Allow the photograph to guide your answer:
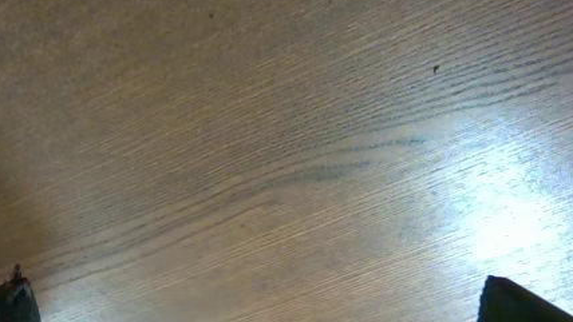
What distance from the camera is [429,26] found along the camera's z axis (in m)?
0.238

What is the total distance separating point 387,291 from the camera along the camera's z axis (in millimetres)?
308

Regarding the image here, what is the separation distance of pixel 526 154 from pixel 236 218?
181 mm

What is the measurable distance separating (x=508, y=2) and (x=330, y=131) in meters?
0.116

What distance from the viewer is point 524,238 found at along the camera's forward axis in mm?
298

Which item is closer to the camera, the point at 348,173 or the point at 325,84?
the point at 325,84

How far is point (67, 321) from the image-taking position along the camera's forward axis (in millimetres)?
300

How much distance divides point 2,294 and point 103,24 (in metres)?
0.179

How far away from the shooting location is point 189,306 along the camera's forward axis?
0.990ft

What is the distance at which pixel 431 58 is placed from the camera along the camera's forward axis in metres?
0.245

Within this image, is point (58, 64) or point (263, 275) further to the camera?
point (263, 275)

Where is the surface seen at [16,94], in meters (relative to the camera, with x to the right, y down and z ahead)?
(-0.154, -0.038, 0.234)

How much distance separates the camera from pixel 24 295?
0.293 feet

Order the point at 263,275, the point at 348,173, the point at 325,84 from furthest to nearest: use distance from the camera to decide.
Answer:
the point at 263,275 > the point at 348,173 > the point at 325,84

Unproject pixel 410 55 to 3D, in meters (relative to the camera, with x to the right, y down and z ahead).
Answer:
(0.068, -0.058, 0.243)

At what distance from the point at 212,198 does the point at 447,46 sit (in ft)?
0.531

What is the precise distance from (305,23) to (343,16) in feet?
0.066

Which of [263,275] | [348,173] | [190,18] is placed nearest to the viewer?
[190,18]

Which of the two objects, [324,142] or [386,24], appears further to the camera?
[324,142]

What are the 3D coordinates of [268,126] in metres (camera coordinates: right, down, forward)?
(-0.011, -0.021, 0.253)

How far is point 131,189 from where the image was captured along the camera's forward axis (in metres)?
0.263

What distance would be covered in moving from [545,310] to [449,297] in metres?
0.251

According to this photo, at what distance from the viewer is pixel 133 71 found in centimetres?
23.4
